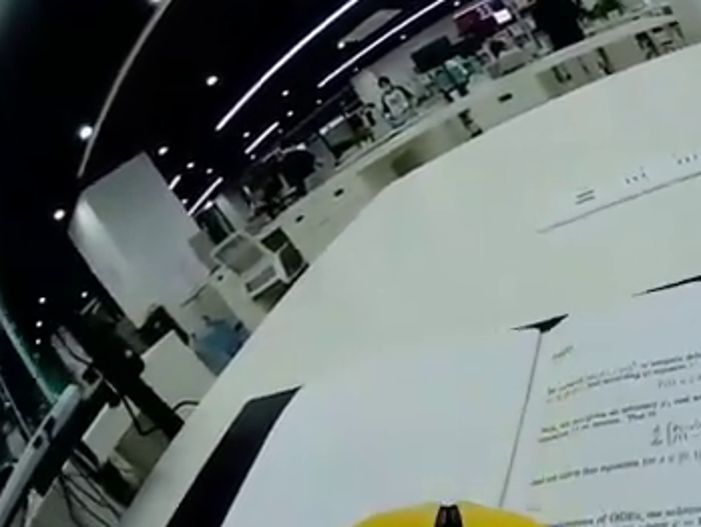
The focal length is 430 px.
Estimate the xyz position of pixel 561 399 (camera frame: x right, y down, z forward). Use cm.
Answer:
(7.6, 4.9, 13.5)

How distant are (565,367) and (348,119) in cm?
596.0

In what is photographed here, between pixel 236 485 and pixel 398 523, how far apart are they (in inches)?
8.73

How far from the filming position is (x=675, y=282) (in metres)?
0.150

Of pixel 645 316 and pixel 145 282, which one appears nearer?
pixel 645 316

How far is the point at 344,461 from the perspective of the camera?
0.202m

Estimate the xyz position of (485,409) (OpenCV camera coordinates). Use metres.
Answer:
(0.054, 0.060, 0.160)

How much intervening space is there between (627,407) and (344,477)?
0.449ft

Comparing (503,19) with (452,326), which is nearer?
(452,326)

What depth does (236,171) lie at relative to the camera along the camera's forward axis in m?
5.960

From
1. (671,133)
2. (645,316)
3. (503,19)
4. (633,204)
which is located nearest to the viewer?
(645,316)

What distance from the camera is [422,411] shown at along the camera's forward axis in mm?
191

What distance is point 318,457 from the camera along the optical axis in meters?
0.222

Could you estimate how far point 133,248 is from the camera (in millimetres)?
4139

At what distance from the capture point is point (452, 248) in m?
0.371

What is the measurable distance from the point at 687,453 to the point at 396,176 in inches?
111.58

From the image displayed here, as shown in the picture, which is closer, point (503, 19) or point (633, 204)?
point (633, 204)

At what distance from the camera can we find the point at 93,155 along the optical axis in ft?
12.847

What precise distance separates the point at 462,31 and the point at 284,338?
15.816ft

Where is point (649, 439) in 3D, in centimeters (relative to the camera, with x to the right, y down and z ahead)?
(8.7, 5.1, 9.4)

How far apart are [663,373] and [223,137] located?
248.79 inches

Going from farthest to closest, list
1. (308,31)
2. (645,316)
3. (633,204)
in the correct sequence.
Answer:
(308,31) → (633,204) → (645,316)

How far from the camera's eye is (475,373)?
0.188 m
